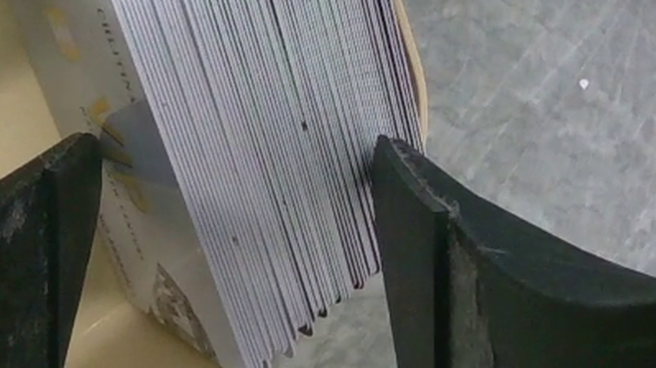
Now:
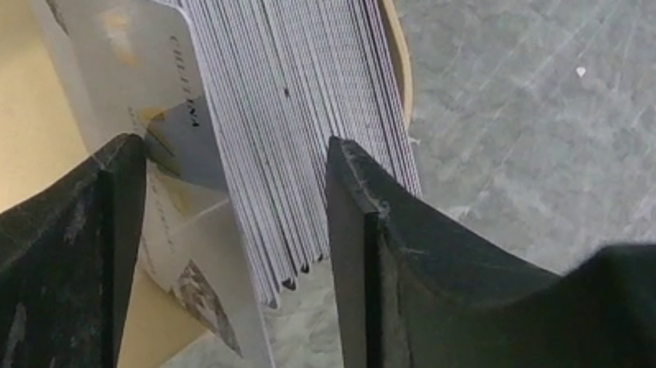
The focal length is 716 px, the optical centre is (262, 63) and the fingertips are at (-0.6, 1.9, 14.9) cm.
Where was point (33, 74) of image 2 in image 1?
[26, 104]
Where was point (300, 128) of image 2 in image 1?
[320, 170]
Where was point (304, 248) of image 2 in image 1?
[323, 296]
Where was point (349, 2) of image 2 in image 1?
[369, 24]
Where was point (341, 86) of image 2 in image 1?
[361, 117]
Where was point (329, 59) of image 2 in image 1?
[349, 90]
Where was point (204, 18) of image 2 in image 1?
[219, 51]
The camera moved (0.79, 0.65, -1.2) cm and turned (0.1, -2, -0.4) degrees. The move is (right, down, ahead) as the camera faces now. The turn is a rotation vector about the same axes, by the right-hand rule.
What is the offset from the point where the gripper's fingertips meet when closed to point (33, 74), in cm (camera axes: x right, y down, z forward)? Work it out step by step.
Same point in image 1: (26, 104)
Lens distortion: small
Without the rotation = (26, 104) rotated by (-0.1, 2, 0.4) degrees = (53, 103)
Shift in y = 103 - 74 = 29 px
Pixels from centre = 103 - 63 = 40 px
Depth = (focal length * move down - pixels from centre * move ahead) / shift = (716 * 0.65 - 40 * (-1.2)) / 29 = (465.4 - (-48)) / 29 = 513.4 / 29 = 17.7 cm
Right of the camera = (x - centre x) * depth / focal length = (33 - 262) * 17.7 / 716 = -5.7 cm
Down from the camera = (y - centre y) * depth / focal length = (74 - 63) * 17.7 / 716 = 0.3 cm
From the fingertips = (right, down, depth) - fingertips = (-5.7, 0.3, 17.7) - (-0.6, 1.9, 14.9) = (-5.1, -1.6, 2.8) cm
Is that point where the fingertips would close? no
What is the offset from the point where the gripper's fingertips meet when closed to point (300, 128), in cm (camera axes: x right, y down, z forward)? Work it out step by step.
Same point in image 1: (320, 170)
Lens distortion: small
Without the rotation = (320, 170) rotated by (-0.1, 2, 0.4) degrees = (345, 172)
Shift in x = 345 - 300 = 45 px
Pixels from centre = 345 - 262 = 83 px
Depth = (focal length * move right - pixels from centre * move ahead) / shift = (716 * 0.79 - 83 * (-1.2)) / 45 = (565.64 - (-99.6)) / 45 = 665.24 / 45 = 14.8 cm
Right of the camera = (x - centre x) * depth / focal length = (300 - 262) * 14.8 / 716 = 0.8 cm
Down from the camera = (y - centre y) * depth / focal length = (128 - 63) * 14.8 / 716 = 1.3 cm
From the fingertips = (right, down, depth) - fingertips = (0.8, 1.3, 14.8) - (-0.6, 1.9, 14.9) = (1.4, -0.6, -0.1) cm
Is that point where the fingertips would close? yes
